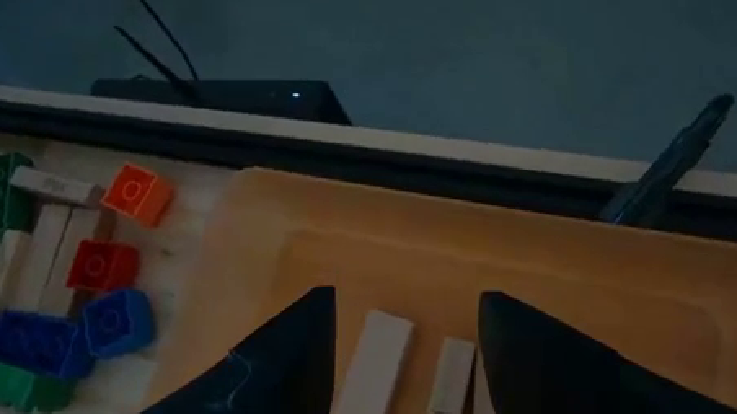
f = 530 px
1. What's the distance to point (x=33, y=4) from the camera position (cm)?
189.9 cm
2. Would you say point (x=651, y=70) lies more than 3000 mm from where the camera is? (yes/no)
no
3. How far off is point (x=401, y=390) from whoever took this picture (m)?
0.275 m
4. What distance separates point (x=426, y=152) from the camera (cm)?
31.2 cm
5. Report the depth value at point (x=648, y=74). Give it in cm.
117.7 cm
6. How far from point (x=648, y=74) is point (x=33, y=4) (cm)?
200.8 cm
